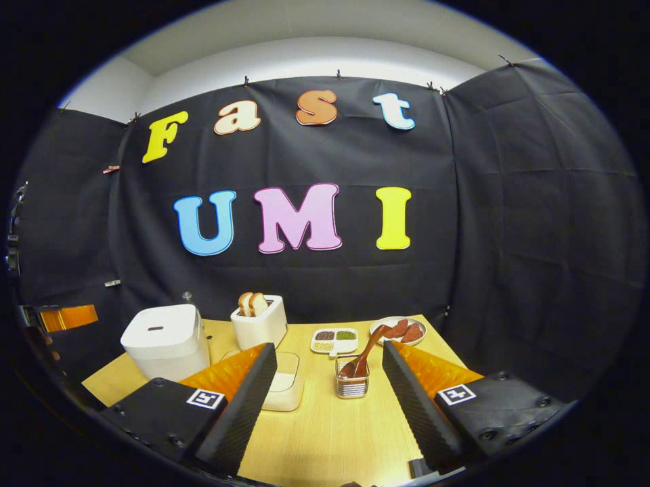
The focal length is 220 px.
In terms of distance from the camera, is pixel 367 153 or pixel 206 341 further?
pixel 367 153

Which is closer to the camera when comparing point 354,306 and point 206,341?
point 206,341

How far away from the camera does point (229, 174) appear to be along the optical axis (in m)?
0.868

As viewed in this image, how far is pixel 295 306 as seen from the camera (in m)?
0.938

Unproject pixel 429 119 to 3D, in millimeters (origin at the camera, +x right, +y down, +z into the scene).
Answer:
(601, -820, 965)

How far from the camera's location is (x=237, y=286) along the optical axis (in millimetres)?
911

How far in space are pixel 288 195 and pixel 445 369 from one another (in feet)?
2.964

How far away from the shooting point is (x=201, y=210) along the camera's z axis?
86.0cm

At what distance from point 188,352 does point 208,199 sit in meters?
0.728

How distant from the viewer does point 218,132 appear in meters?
0.840

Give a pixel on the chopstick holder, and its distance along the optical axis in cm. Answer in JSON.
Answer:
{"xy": [352, 380], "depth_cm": 38.9}

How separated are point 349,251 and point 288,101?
0.893 metres

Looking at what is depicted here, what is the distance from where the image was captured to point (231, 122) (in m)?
0.847

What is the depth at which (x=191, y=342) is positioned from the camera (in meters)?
0.408

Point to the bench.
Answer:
(326,433)

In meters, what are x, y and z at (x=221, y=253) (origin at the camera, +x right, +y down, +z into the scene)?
(-0.456, 0.048, 0.892)

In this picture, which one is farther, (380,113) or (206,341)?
(380,113)

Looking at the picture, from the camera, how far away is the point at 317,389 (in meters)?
0.442

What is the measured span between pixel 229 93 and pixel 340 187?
0.874 m
